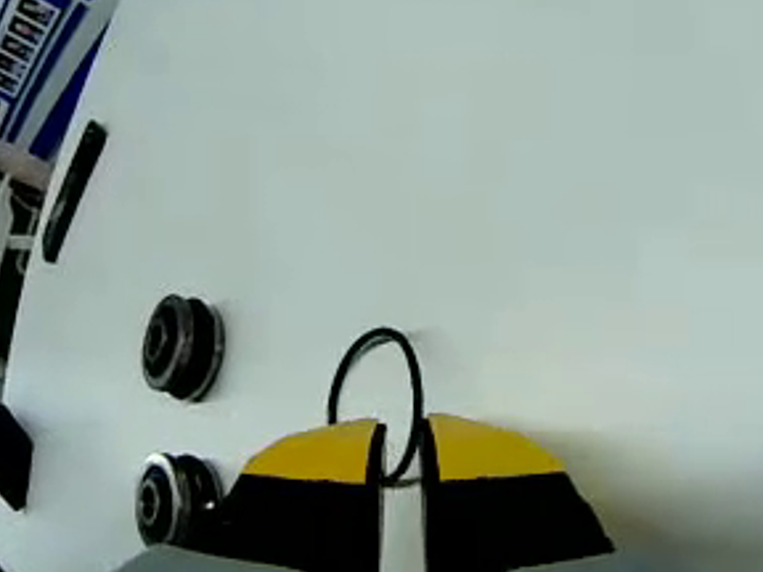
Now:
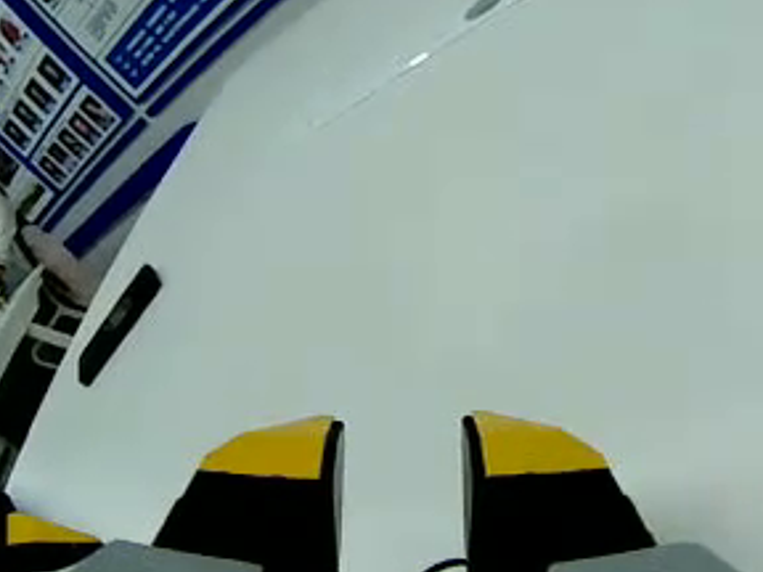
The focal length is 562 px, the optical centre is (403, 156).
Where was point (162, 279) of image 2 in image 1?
[108, 129]
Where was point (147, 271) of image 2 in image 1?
[92, 127]
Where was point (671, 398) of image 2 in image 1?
[659, 77]
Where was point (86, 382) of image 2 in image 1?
[51, 259]
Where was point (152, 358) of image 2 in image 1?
[106, 210]
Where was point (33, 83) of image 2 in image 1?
out of view
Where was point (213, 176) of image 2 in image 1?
[146, 19]
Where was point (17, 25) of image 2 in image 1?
out of view
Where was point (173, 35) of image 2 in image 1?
out of view
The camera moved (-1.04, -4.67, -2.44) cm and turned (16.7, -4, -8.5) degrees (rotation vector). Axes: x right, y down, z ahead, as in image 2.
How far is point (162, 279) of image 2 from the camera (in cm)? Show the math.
Same point in image 1: (108, 129)
Lens distortion: too large to triangulate
Depth ~ 57.5 cm
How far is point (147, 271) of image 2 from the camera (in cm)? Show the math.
Same point in image 1: (92, 127)
Lens distortion: too large to triangulate
Depth ~ 57.8 cm
